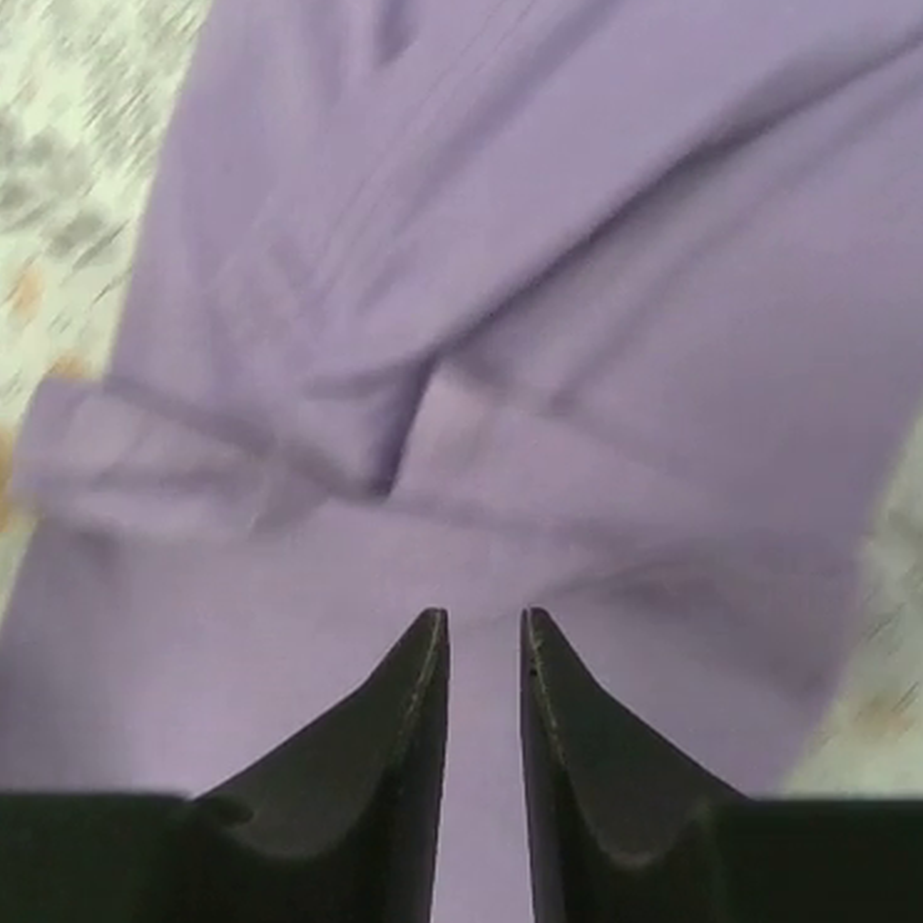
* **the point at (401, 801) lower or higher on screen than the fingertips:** lower
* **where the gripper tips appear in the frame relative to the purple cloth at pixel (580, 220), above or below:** below
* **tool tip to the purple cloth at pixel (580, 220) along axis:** 11.8 centimetres
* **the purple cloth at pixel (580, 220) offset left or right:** right by 2.2 centimetres
